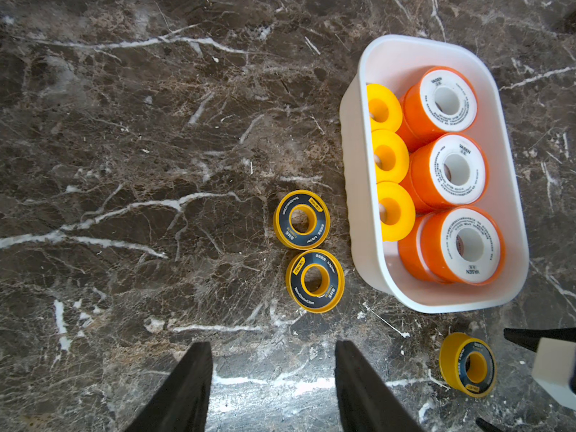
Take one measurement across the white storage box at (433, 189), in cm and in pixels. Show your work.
Real span ≈ 24.7 cm
Endpoints: (419, 38), (445, 312)
Apparent span = √((445 − 419)² + (312 − 38)²) = 275 px
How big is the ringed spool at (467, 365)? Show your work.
Real span ≈ 5.4 cm
Endpoints: (458, 389), (478, 339)
Apparent span = √((478 − 458)² + (389 − 339)²) = 54 px
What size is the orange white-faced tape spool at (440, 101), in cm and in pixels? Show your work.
Real span ≈ 7.9 cm
Endpoints: (403, 117), (473, 88)
Apparent span = √((473 − 403)² + (117 − 88)²) = 76 px
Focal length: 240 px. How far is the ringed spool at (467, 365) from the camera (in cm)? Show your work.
Depth = focal length × real span / apparent span = 240 × 5.4 / 54 = 24.0 cm
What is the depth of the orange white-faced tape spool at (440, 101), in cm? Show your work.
Depth = focal length × real span / apparent span = 240 × 7.9 / 76 = 24.9 cm
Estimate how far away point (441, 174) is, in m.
0.24
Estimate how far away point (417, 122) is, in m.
0.26
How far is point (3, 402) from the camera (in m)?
0.18
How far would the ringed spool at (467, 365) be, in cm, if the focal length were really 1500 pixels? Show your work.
Depth = focal length × real span / apparent span = 1500 × 5.4 / 54 = 150.0 cm
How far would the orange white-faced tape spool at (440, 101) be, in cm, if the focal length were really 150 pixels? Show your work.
Depth = focal length × real span / apparent span = 150 × 7.9 / 76 = 15.6 cm
